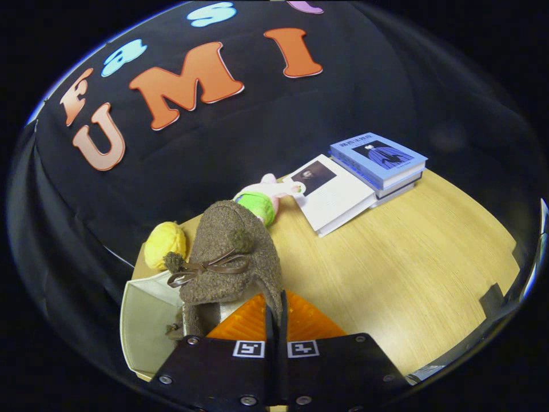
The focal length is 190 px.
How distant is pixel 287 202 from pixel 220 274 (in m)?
0.447

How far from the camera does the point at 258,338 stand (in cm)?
7.4

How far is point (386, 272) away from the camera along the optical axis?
0.921 feet

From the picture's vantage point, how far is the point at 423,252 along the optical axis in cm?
27.5

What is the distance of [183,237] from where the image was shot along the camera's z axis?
519 millimetres

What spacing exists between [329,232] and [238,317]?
34.7 centimetres

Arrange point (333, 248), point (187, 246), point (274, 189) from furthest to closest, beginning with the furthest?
point (187, 246) > point (274, 189) > point (333, 248)

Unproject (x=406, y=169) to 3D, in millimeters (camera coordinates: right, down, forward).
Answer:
(295, -99, 339)

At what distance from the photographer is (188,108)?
0.509 m

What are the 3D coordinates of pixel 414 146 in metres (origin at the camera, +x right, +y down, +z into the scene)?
(0.766, -0.386, 0.772)

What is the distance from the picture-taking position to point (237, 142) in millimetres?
633

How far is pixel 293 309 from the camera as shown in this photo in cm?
10.5

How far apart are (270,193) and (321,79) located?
0.548 m

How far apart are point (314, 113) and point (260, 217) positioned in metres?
0.514

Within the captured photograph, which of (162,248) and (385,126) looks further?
(385,126)

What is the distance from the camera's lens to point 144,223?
2.420 ft

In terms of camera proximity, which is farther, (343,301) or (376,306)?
(343,301)
